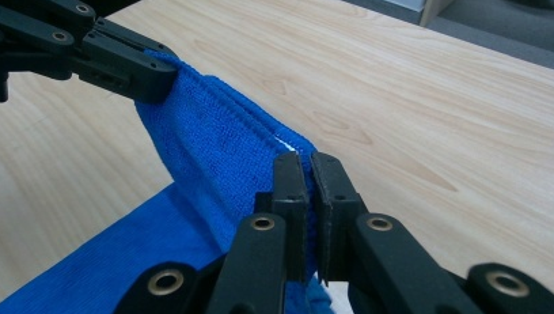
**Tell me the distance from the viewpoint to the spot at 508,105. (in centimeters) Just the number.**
26.2

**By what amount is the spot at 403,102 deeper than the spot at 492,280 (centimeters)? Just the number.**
22.3

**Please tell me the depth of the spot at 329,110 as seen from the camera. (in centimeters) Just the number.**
27.6

